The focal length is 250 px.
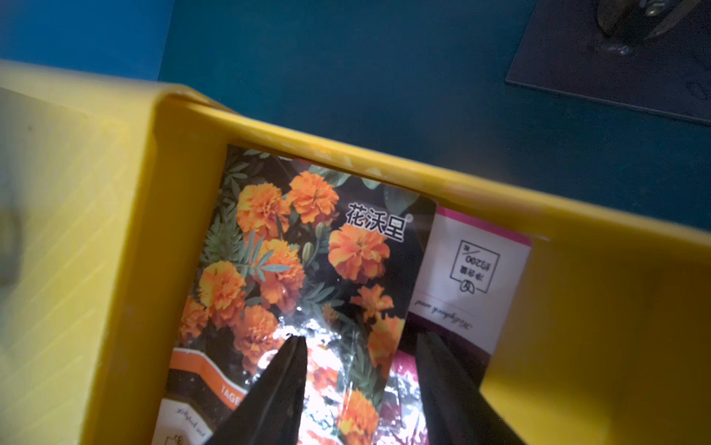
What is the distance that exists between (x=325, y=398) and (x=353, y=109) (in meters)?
0.269

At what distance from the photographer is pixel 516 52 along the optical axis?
0.233 metres

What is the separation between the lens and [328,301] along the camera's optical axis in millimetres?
102

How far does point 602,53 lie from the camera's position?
0.677 ft

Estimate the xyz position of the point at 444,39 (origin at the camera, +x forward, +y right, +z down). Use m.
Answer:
(0.260, 0.093, -0.169)

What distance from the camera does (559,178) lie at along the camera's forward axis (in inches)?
8.39

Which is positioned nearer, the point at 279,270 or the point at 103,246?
the point at 103,246

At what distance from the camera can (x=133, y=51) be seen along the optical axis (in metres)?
0.443

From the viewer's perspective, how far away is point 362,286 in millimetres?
100

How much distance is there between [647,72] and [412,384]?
0.283 meters

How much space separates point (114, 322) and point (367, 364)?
0.279ft

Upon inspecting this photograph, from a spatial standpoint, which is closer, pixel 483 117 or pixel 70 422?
pixel 70 422

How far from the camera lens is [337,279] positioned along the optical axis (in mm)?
101

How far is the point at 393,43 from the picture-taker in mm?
282

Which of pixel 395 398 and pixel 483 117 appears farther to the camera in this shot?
pixel 483 117

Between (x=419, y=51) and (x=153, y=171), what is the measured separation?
27.8 centimetres

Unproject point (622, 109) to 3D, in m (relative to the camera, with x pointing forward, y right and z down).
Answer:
(0.200, 0.216, -0.078)

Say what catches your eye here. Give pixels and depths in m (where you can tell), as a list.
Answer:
- drawer (577, 308)
- marigold seed bag (293, 250): 0.105 m
- pink seed bag (469, 270)
